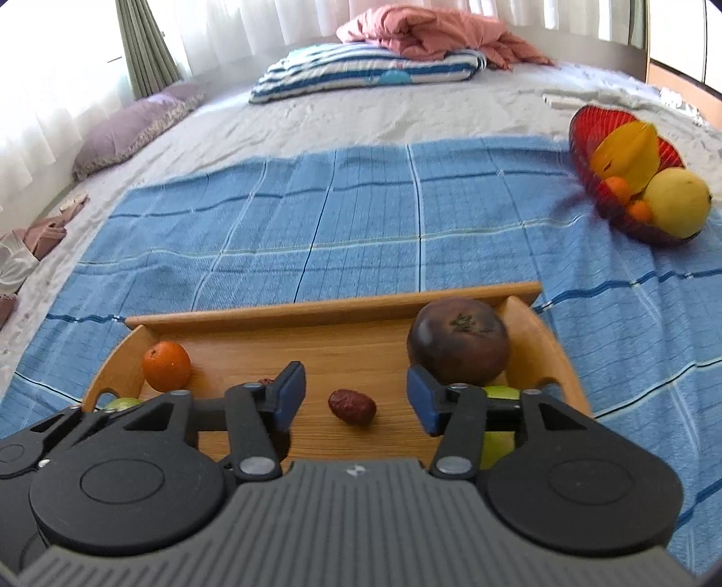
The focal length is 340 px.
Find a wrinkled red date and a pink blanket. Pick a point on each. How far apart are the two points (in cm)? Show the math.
Wrinkled red date: at (352, 406), depth ~ 19.5 cm
Pink blanket: at (429, 32), depth ~ 71.4 cm
Gap in the image plane ~ 79.7 cm
Depth gap = 71.4 - 19.5 = 51.9 cm
Total distance = sqrt(gap in the image plane**2 + depth gap**2) = sqrt(79.7**2 + 51.9**2) = 95.1 cm
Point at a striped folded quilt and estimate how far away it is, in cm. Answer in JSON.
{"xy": [361, 67], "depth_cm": 79.2}
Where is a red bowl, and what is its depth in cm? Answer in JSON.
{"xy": [591, 131], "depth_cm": 31.4}
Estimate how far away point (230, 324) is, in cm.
26.7
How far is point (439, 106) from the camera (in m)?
0.622
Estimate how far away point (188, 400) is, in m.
0.080
